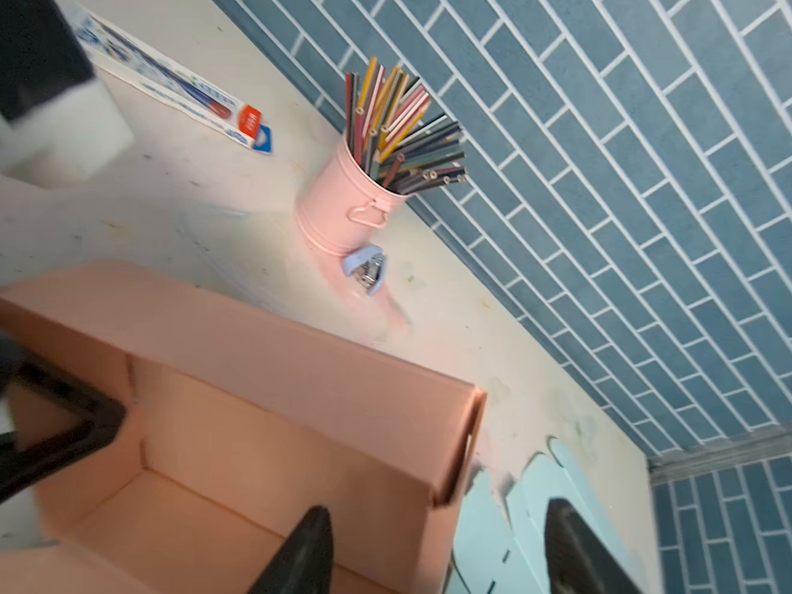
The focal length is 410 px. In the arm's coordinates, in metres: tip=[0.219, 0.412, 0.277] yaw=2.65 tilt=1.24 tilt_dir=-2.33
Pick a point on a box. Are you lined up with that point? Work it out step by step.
Box: pixel (228, 458)
Where the gripper would land, going straight down: (429, 523)
Gap right in the image ≈ -0.023 m
Gap up in the image ≈ 0.037 m
Image right, in the arm's axes = (cos(yaw), sin(yaw)) = (cos(2.65), sin(2.65)) = (-0.882, 0.472)
Image up, in the arm's axes = (-sin(yaw), cos(yaw)) = (-0.472, -0.882)
Move = gap right × image right + gap up × image up = -0.023 × (-0.882, 0.472) + 0.037 × (-0.472, -0.882) = (0.003, -0.043) m
Goal = tip + move = (0.219, 0.412) + (0.003, -0.043) = (0.222, 0.369) m
Length of the move = √(0.003² + (-0.043)²) = 0.043 m
Lined up (within 0.02 m)? 0.043 ≥ 0.02, so no
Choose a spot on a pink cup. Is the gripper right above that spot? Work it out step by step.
Pink cup: pixel (345, 206)
Where the gripper would land, going straight down: (429, 523)
Gap right in the image ≈ 0.040 m (measured parallel to the ground, though from here the point appears left of the landing spot)
Gap up in the image ≈ 0.314 m
Image right, in the arm's axes = (cos(yaw), sin(yaw)) = (cos(2.65), sin(2.65)) = (-0.882, 0.472)
Image up, in the arm's axes = (-sin(yaw), cos(yaw)) = (-0.472, -0.882)
Move = gap right × image right + gap up × image up = 0.040 × (-0.882, 0.472) + 0.314 × (-0.472, -0.882) = (-0.183, -0.258) m
Goal = tip + move = (0.219, 0.412) + (-0.183, -0.258) = (0.036, 0.154) m
Length of the move = √((-0.183)² + (-0.258)²) = 0.316 m
Lined up (within 0.02 m)? 0.316 ≥ 0.02, so no
